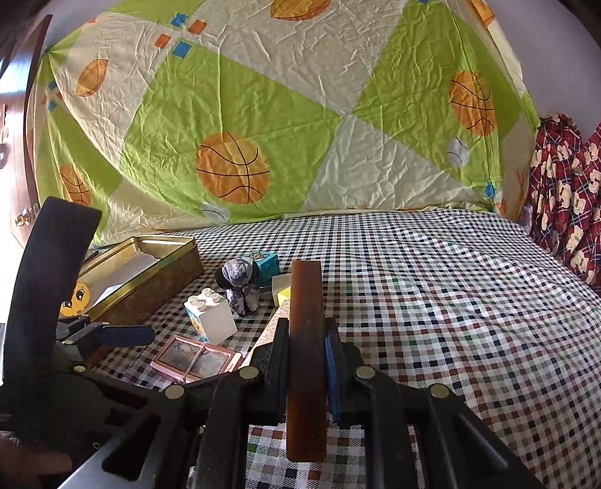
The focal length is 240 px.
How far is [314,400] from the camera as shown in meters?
0.08

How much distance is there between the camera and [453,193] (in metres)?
0.46

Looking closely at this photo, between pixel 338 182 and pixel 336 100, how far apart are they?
0.17 meters

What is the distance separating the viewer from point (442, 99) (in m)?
0.39

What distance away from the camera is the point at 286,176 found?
0.47 metres

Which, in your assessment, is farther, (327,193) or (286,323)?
(327,193)

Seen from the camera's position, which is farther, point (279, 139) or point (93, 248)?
point (93, 248)

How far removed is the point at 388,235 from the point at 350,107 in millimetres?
257

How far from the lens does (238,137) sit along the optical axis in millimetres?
443

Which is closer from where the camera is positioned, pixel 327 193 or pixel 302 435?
pixel 302 435

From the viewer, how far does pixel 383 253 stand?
0.34 meters

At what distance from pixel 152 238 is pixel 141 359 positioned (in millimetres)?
270

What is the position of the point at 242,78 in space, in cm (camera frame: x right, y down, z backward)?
(-11.5, -33.1, -39.6)

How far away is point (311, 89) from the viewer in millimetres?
404

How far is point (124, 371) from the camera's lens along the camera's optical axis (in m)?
0.16

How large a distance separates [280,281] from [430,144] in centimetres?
42.2

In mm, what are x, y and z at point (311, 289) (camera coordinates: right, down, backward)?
(5, 22, -118)

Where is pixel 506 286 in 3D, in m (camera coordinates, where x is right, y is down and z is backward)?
(0.252, 0.046, -0.215)

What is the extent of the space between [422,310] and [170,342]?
23.7 centimetres

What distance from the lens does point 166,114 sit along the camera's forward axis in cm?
41.5

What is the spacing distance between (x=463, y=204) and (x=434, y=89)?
265mm

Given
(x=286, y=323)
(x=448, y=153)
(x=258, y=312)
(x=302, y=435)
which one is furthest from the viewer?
(x=448, y=153)

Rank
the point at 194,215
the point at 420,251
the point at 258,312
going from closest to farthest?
the point at 258,312 → the point at 420,251 → the point at 194,215
